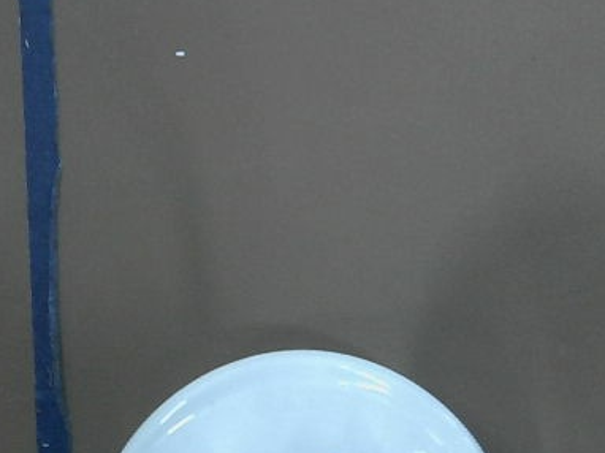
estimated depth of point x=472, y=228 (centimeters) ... 21.2
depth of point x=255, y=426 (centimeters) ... 19.8
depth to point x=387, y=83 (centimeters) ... 21.4
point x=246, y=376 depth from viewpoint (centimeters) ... 19.9
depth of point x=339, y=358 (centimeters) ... 20.2
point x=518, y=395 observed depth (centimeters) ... 20.8
